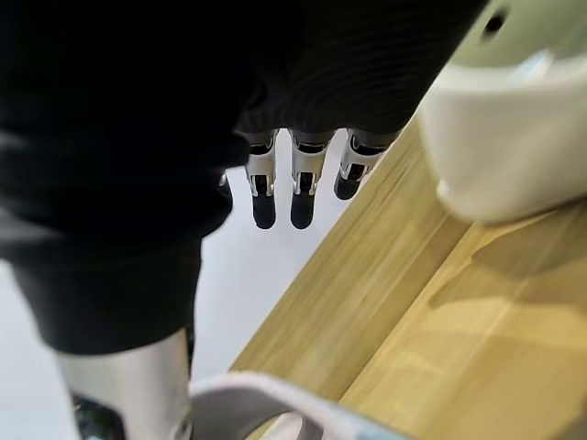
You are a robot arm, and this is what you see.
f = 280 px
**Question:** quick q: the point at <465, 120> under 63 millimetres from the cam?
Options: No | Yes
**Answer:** No

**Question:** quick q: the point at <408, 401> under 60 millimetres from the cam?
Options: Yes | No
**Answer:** No

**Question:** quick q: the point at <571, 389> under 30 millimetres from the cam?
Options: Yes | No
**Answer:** No

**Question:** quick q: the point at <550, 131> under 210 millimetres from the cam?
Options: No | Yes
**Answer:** Yes

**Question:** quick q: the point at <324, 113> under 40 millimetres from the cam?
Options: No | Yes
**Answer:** No

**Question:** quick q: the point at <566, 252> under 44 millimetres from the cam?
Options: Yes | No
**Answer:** No

